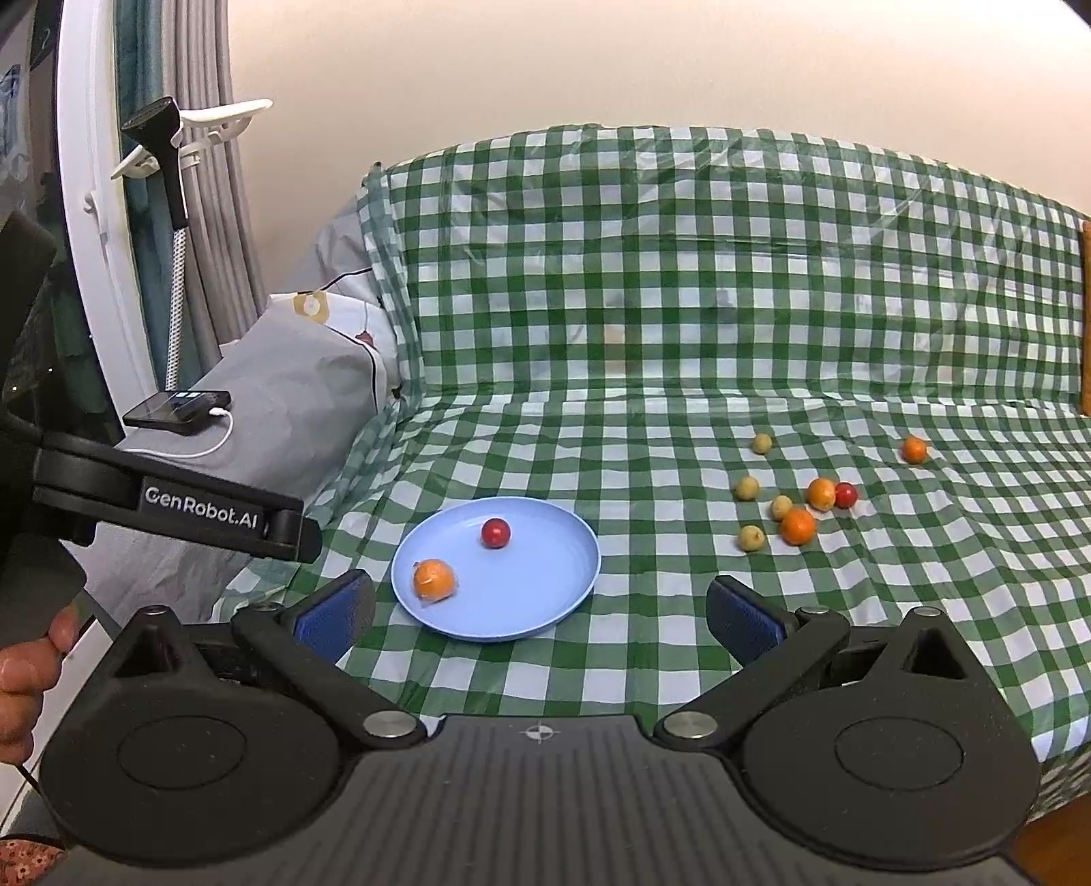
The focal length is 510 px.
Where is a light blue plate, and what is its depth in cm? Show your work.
Location: (546, 593)
Edges: (392, 589), (599, 550)
Size in the image = sqrt((599 - 392)^2 + (589 - 550)^2) = 211 px
Real size: about 19.7 cm
Depth = focal length * real size / size in the image = 510 * 19.7 / 211 = 47.6 cm
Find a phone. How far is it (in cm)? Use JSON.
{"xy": [179, 407], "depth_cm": 46.7}
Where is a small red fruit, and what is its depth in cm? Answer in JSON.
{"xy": [496, 532], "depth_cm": 50.6}
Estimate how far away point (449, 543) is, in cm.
51.6
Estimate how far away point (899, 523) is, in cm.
47.6
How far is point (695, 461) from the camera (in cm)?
62.1
